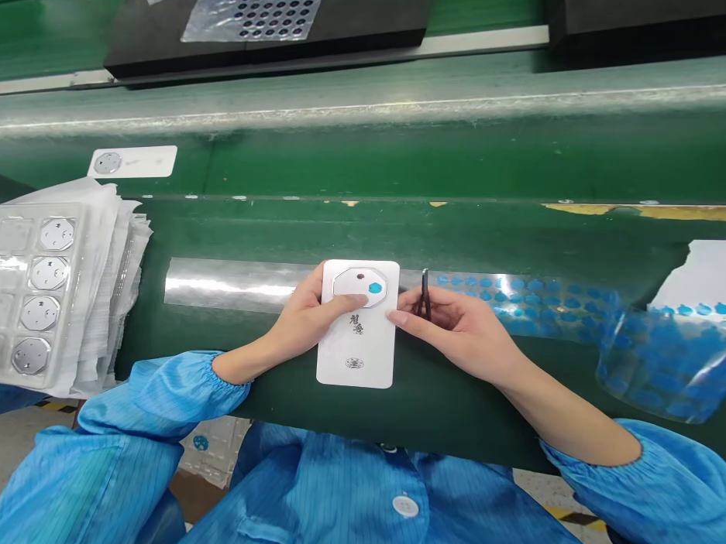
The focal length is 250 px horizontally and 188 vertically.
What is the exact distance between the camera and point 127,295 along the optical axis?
10.79 inches

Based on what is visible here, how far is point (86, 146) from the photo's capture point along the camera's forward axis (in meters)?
0.319

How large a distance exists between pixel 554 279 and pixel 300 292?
0.277 m

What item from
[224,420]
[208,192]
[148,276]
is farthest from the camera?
[224,420]

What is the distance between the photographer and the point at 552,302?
0.341m

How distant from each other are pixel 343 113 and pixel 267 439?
636 mm

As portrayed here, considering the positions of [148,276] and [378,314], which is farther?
[148,276]

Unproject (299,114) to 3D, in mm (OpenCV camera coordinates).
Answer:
(-96, -316, 369)

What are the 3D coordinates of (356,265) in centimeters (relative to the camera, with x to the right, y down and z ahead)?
(-0.7, -0.8, 25.4)

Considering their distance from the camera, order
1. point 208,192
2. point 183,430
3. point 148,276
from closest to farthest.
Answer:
point 183,430
point 148,276
point 208,192

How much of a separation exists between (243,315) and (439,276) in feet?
0.852

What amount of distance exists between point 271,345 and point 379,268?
14.5 cm

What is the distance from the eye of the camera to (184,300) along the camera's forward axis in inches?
11.64

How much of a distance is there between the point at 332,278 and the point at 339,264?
0.019 metres

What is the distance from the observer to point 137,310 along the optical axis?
0.286m

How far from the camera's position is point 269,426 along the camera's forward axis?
345 millimetres

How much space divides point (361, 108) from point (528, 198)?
10.98 inches

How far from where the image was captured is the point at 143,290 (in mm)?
292

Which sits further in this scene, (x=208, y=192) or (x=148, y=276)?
(x=208, y=192)

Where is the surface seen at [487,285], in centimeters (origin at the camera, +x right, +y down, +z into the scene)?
(13.8, 2.1, 33.9)

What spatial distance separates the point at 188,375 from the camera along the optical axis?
0.725 feet

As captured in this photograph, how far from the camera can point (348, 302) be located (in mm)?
224

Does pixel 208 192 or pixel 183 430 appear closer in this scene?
pixel 183 430
